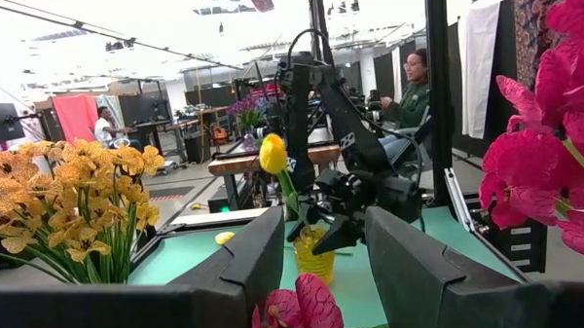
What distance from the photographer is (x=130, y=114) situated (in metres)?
4.929

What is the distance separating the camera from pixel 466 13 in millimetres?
3363

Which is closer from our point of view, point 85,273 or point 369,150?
point 85,273

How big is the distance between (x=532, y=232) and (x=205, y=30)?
198.08 inches

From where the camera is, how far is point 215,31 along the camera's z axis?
192.13 inches

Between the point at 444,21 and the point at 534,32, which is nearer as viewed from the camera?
the point at 444,21

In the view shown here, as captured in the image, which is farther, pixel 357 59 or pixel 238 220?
pixel 357 59

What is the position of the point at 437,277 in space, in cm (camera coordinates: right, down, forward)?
(2.9, 2.2, 6.1)

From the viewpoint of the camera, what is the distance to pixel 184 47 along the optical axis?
4.843 metres

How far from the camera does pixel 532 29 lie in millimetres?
2598

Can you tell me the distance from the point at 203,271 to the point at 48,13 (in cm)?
455.9

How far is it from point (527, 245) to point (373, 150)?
0.524 metres

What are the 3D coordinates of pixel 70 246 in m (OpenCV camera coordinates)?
(-0.198, 0.074, 0.284)

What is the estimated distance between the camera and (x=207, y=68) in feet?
16.842

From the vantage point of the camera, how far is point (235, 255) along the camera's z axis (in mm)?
69

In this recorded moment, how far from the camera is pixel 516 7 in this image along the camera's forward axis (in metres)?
2.801

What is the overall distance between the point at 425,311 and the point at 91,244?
312 mm
